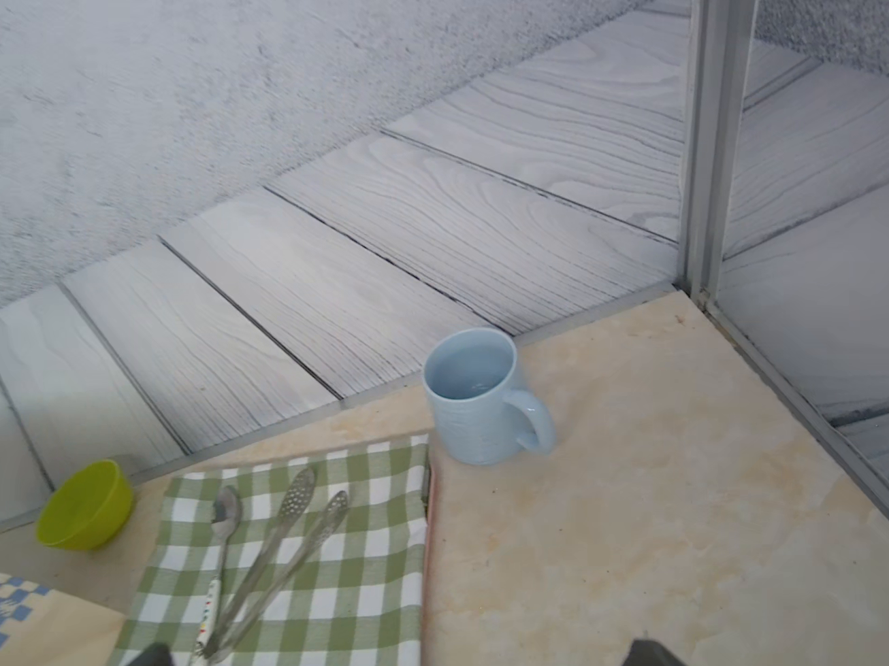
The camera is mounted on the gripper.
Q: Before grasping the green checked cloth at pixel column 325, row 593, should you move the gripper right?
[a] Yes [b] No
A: [b] No
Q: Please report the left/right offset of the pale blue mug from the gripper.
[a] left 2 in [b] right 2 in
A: [b] right 2 in
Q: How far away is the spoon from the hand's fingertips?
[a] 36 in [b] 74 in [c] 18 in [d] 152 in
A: [c] 18 in
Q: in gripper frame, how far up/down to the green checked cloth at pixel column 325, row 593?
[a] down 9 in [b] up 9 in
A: [a] down 9 in
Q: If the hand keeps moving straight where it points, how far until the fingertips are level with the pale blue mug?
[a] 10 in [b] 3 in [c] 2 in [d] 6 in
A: [a] 10 in
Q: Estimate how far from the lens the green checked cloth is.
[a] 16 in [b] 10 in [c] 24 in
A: [a] 16 in
